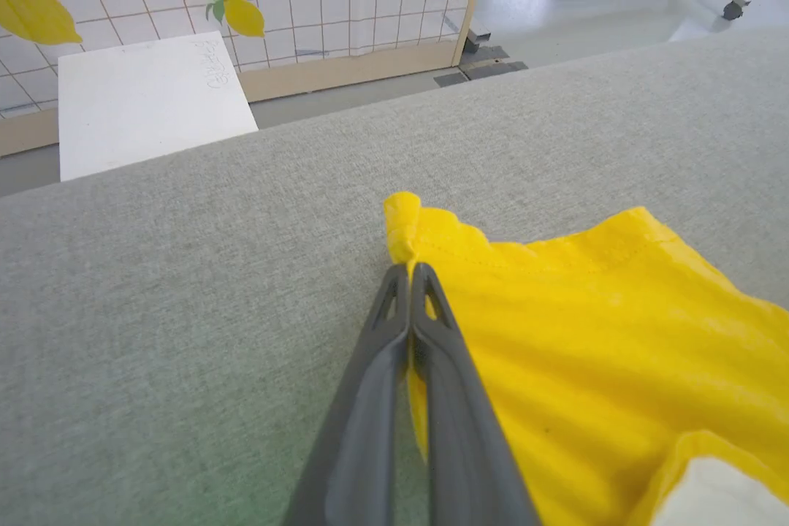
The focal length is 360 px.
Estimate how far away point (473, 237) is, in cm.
13.6
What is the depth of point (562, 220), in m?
0.141
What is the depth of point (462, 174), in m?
0.148
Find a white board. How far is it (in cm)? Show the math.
Location: (144, 103)
Edge pixels: (59, 120), (236, 74)
Size in pixels = √((236 − 59)² + (120 − 74)²) = 183 px
Actual size ≈ 22.0 cm
Depth = focal length × actual size ÷ size in pixels = 360 × 22.0 ÷ 183 = 43.3 cm
